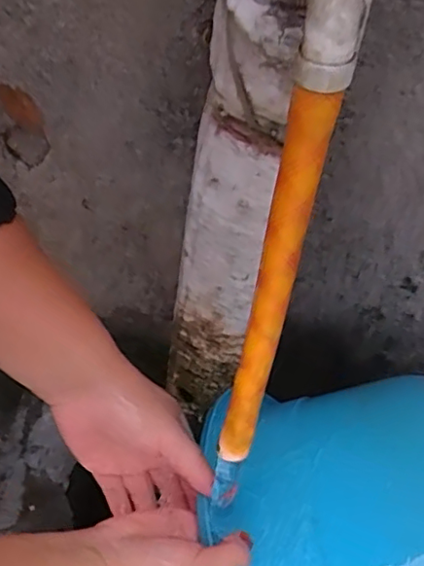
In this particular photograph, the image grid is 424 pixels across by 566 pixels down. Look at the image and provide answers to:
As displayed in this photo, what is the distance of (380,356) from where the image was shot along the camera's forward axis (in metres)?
0.71

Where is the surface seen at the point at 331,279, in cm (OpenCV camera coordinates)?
(11.4, 0.1, 59.6)

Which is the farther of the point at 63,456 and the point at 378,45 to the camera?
the point at 63,456

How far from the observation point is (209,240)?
17.17 inches

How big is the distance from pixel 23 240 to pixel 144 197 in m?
0.20

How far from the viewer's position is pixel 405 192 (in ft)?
1.62

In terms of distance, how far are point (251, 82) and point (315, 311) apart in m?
0.36

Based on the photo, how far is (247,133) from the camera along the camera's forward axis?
14.26 inches

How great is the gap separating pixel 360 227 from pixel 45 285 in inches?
11.44

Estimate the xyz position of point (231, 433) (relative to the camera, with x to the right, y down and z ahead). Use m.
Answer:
(0.011, 0.088, 0.335)

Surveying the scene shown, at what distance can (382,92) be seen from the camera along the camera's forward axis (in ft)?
1.39

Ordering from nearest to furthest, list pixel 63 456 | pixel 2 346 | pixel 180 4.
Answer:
pixel 2 346 → pixel 180 4 → pixel 63 456

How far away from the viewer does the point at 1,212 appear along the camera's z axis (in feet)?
1.13

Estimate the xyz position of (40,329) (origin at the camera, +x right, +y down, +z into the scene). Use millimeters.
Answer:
(-104, 29, 352)

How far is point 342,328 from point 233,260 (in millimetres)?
279

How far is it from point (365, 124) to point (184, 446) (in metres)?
0.26

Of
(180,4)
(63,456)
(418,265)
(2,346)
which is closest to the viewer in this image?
(2,346)

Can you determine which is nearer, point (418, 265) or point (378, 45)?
point (378, 45)

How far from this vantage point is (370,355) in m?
0.72

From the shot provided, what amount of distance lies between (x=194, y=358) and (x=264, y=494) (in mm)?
175

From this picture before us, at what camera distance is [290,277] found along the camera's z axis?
0.964 feet

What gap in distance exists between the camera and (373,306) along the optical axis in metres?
0.63
